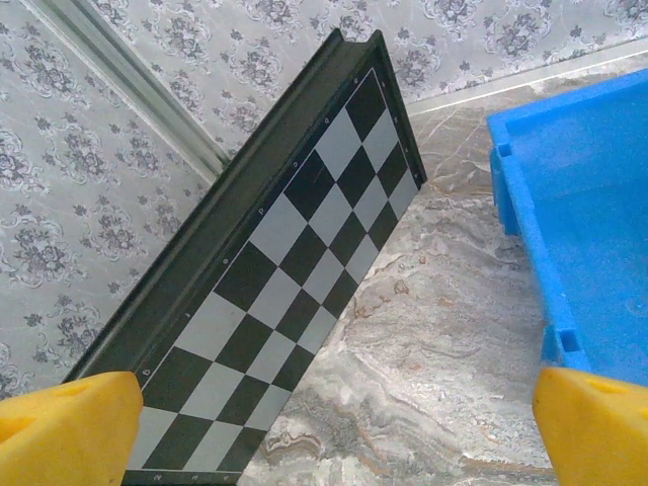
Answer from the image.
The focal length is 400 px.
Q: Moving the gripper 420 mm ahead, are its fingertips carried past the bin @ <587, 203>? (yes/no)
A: yes
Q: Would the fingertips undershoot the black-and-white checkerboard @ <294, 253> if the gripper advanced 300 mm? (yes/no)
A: no
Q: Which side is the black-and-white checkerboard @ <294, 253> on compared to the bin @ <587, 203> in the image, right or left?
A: left
